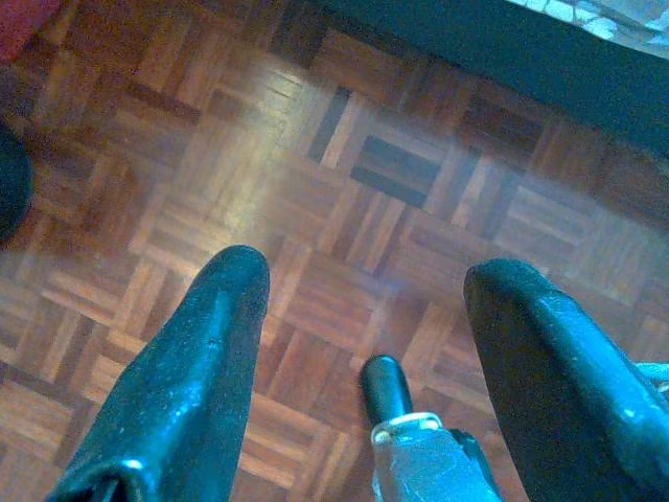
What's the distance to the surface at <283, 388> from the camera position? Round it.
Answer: Roughly 68 centimetres.
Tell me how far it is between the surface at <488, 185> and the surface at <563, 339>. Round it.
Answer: Roughly 66 centimetres.
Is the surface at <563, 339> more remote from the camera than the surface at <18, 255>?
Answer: No
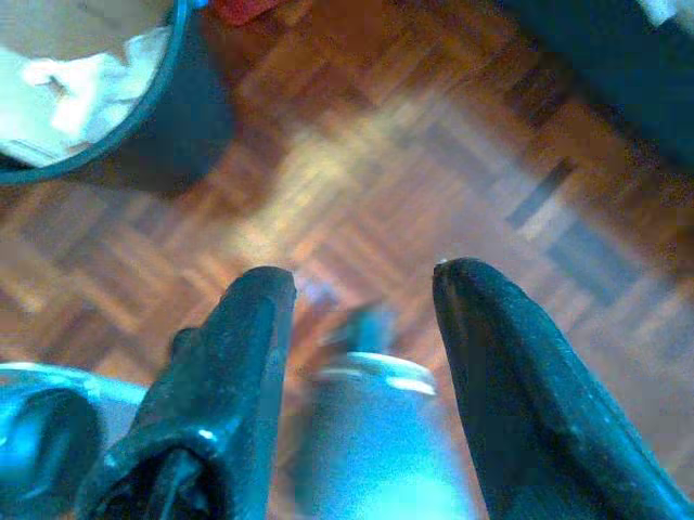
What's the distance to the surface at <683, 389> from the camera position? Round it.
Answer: Roughly 66 centimetres.
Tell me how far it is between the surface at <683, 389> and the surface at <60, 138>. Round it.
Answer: Roughly 93 centimetres.
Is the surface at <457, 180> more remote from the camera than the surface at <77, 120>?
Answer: Yes
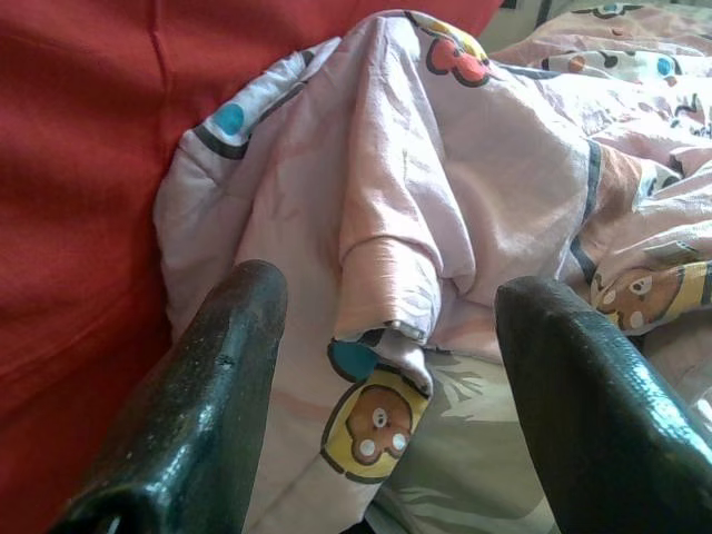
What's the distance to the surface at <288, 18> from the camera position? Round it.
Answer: Roughly 35 centimetres.
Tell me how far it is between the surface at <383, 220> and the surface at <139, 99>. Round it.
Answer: Roughly 16 centimetres.
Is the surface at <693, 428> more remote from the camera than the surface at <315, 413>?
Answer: No
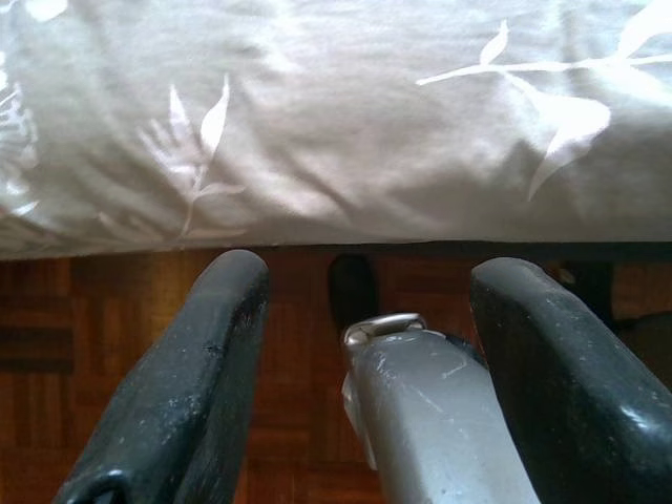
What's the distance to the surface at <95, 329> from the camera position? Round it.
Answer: Roughly 70 centimetres.
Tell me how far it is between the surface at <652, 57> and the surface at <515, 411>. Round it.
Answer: Roughly 20 centimetres.
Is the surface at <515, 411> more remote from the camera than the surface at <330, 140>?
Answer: No
